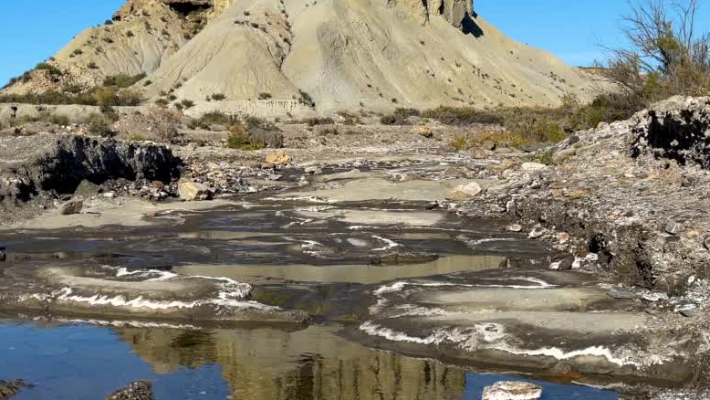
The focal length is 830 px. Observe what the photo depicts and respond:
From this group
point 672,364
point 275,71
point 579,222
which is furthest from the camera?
point 275,71

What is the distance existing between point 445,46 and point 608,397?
60.7m

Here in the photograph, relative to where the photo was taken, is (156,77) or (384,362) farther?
(156,77)

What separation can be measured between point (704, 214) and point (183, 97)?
43.4 m

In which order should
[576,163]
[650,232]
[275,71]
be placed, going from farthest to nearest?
[275,71] → [576,163] → [650,232]

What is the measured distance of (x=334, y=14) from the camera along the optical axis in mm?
60212

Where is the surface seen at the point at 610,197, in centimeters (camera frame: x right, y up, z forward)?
(404, 4, 1321)

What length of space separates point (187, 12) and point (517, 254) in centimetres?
6565

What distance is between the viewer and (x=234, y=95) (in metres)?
50.6

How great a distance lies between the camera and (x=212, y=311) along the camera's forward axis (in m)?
8.63

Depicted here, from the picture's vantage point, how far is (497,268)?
35.0 ft

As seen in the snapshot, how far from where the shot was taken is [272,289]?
9.55 m

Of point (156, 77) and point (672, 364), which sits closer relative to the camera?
point (672, 364)

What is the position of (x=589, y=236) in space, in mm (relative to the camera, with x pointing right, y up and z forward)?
(3203, -500, 11484)

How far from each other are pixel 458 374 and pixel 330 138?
30.5 m

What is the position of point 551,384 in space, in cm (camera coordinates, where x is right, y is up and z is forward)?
(154, -143, 662)

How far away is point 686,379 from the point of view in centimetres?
647

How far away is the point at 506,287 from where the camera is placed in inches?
359

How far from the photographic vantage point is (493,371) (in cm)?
698

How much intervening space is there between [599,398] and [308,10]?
57214 millimetres

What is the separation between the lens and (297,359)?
286 inches

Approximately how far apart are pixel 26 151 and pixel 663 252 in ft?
44.4

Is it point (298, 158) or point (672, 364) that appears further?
point (298, 158)
